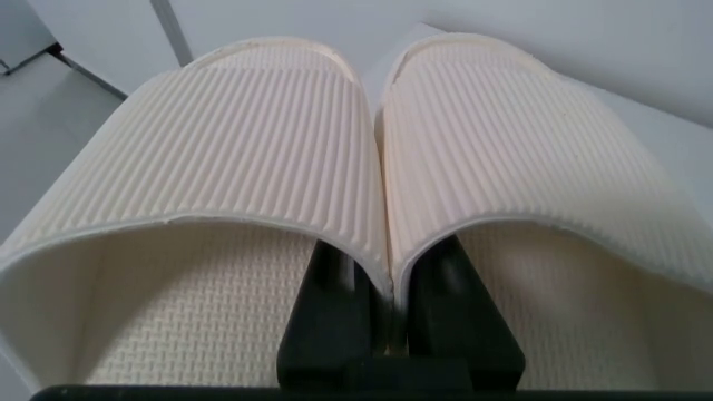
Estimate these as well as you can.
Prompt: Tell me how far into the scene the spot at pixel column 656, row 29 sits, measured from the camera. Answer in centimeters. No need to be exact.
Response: 33 centimeters.

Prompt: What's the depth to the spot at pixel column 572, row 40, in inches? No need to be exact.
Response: 15 inches.

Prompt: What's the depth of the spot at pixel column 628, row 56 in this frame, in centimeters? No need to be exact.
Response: 36 centimeters.

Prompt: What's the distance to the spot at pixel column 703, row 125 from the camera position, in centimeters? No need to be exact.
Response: 36 centimeters.

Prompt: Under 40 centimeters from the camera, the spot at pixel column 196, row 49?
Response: No.

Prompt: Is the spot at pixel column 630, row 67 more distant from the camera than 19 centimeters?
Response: Yes.

